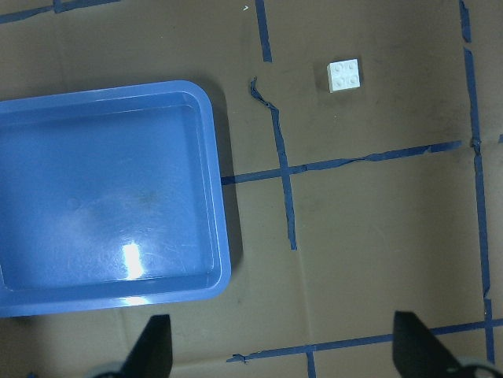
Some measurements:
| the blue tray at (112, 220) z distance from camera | 47.3 cm |
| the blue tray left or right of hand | left |
